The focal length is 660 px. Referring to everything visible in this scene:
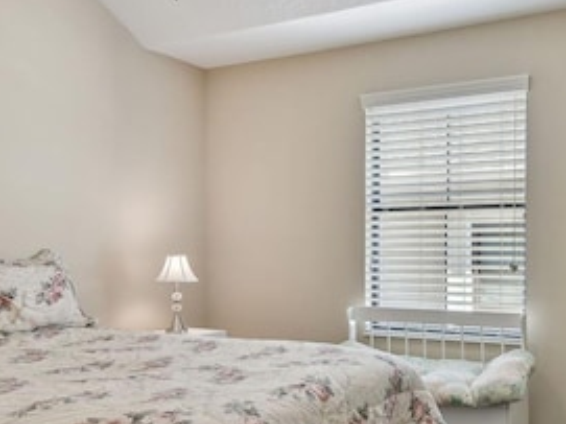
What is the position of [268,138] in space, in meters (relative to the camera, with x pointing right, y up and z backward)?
(-0.09, 0.52, -4.79)

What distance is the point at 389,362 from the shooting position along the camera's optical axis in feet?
8.29

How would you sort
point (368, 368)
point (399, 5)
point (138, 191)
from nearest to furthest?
point (368, 368)
point (399, 5)
point (138, 191)

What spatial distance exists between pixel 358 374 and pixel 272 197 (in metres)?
2.58

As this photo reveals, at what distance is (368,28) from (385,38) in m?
0.23

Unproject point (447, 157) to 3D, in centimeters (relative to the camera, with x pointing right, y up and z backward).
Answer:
(104, 34, -407)

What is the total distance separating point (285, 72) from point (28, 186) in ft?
6.31

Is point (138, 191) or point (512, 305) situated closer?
point (512, 305)

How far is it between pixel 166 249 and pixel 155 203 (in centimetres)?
33

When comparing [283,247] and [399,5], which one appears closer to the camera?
[399,5]

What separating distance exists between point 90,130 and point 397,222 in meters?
2.00

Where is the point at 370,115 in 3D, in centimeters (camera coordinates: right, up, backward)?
(59, 63, -435)

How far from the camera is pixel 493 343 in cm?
381

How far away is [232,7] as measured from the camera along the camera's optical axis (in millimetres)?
4011

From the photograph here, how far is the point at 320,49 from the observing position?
4537 millimetres

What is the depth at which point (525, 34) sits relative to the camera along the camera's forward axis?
12.5 feet

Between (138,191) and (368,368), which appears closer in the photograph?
(368,368)

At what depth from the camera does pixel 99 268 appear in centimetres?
415

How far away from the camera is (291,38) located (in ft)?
14.2

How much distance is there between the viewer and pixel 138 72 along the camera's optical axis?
4.52 m

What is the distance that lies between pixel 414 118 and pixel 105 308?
2.28 metres

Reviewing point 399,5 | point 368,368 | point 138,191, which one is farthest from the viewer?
point 138,191

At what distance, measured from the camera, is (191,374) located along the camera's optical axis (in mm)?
2206
